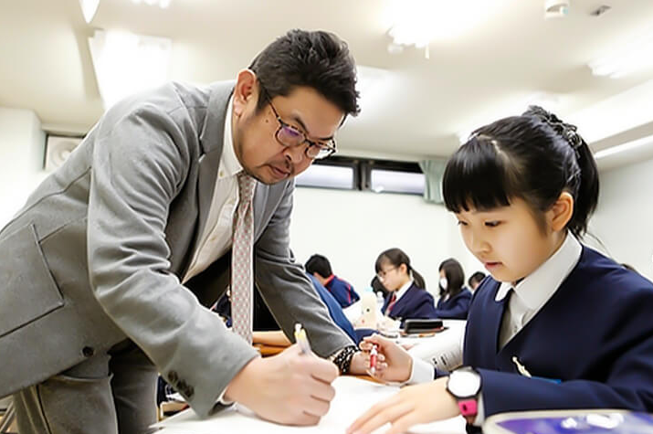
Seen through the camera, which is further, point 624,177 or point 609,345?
point 624,177

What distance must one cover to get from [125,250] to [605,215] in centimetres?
764

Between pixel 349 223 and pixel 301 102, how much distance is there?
20.7 ft

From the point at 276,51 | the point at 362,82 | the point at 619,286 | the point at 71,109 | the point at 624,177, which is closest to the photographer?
the point at 619,286

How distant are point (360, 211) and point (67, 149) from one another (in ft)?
12.0

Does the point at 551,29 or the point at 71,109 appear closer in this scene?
the point at 551,29

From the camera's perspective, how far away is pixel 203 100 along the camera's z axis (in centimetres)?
99

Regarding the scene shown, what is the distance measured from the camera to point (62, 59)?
4.37 m

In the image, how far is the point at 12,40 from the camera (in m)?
4.03

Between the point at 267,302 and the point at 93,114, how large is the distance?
17.5 ft

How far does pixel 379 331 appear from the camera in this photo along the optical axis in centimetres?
291

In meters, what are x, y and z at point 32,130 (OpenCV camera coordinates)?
(-3.11, -0.92, 5.67)

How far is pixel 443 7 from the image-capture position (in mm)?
3478

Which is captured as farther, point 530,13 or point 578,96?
point 578,96

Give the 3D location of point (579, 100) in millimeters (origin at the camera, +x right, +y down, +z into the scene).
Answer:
(2460, -1128, 5275)

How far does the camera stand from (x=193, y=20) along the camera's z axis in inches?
147

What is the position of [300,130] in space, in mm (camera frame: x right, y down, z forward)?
(-44, -150, 934)

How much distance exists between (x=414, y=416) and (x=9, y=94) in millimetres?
5736

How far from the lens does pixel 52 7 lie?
3.58 m

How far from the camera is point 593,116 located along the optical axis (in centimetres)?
547

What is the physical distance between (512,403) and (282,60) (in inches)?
25.3

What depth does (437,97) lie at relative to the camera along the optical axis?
17.0 feet

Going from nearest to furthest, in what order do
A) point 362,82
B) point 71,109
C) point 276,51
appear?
point 276,51
point 362,82
point 71,109
